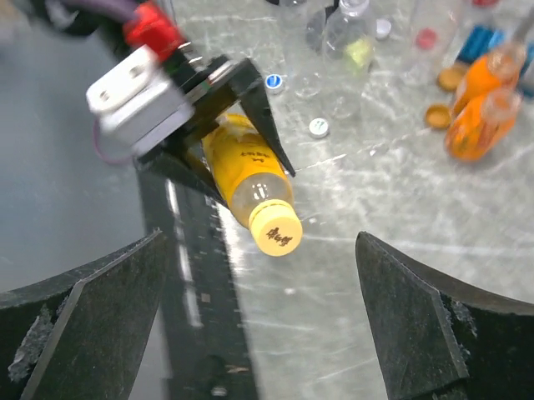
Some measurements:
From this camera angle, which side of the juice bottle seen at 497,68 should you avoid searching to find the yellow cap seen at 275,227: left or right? right
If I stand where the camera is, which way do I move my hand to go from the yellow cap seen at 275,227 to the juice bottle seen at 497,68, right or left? right
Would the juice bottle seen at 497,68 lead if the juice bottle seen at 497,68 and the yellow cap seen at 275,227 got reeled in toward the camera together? no
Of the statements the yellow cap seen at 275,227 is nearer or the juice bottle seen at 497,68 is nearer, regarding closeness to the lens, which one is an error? the juice bottle is nearer
